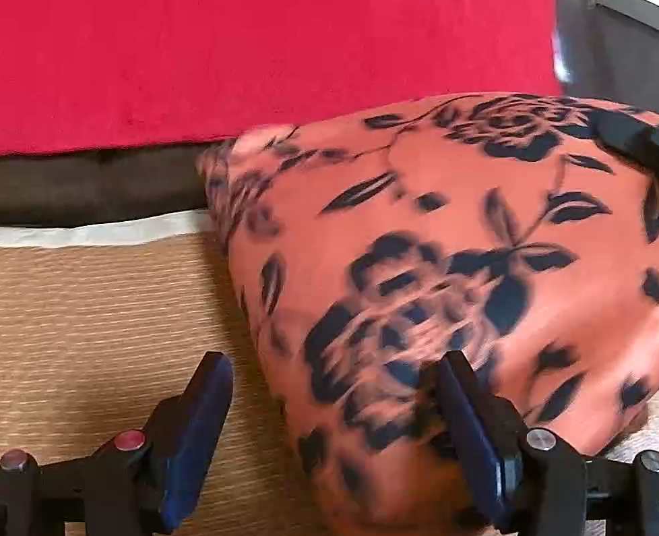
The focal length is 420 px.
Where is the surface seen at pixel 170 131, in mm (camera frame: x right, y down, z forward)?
(-155, -131, 366)

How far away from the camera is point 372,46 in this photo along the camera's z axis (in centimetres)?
42.6

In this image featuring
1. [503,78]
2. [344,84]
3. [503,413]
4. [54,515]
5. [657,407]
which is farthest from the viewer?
[503,78]

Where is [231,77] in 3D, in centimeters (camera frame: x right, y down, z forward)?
(-9.9, -18.9, 37.7)

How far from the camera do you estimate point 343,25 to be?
407 mm

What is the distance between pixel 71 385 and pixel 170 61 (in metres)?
0.311

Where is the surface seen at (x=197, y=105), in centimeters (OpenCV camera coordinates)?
(-13.0, -15.8, 37.1)

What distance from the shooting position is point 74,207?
13.68 inches

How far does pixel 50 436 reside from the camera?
0.528 ft

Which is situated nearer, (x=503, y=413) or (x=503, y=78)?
(x=503, y=413)

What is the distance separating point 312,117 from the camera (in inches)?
16.52

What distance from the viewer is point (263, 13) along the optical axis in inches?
14.62

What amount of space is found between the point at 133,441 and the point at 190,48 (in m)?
0.387

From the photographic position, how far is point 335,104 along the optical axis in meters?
0.425

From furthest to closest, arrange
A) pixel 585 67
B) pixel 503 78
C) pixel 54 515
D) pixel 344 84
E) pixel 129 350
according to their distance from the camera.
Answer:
pixel 585 67 > pixel 503 78 > pixel 344 84 > pixel 129 350 > pixel 54 515

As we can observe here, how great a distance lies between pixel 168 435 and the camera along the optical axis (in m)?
0.080

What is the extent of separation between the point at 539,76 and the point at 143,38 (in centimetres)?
56.4

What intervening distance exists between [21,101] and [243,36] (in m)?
0.236

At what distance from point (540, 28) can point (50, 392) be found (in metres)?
0.760

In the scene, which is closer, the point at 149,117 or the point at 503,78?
the point at 149,117

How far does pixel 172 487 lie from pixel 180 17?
0.415m

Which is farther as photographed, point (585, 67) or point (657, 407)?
point (585, 67)

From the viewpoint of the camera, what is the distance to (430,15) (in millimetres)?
446
